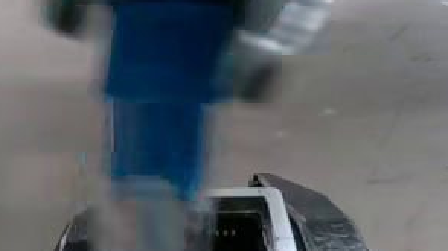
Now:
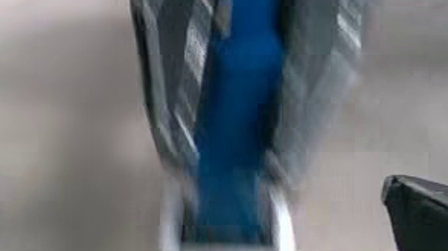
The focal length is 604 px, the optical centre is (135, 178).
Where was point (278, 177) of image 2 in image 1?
moved
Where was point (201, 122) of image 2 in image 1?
moved
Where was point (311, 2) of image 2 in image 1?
moved
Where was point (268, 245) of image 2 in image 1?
moved
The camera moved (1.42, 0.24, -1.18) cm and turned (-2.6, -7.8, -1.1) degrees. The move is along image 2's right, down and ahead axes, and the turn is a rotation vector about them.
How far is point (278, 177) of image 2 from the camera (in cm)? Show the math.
In image 1: it moved, so can't triangulate
Depth by eye ≈ 8.8 cm
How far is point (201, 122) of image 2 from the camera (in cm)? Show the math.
In image 1: it moved, so can't triangulate
Depth by eye ≈ 8.4 cm
